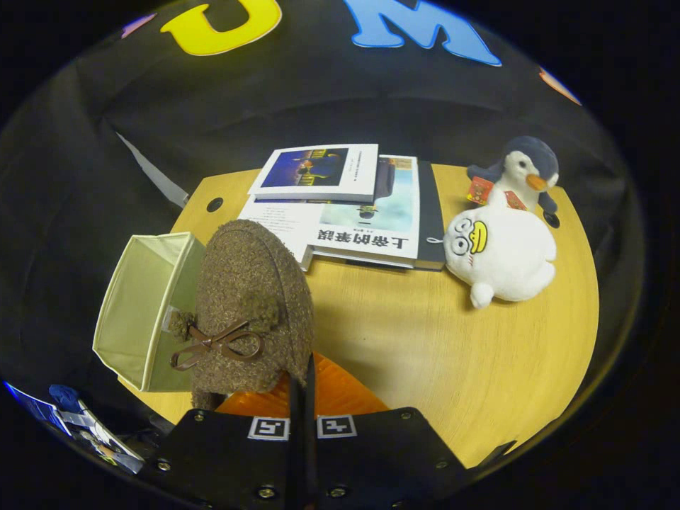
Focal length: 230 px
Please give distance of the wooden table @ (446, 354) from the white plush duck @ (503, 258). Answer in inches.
7 inches
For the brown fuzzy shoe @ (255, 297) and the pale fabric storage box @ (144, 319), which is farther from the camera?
the pale fabric storage box
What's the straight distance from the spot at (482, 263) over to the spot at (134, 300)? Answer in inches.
24 inches
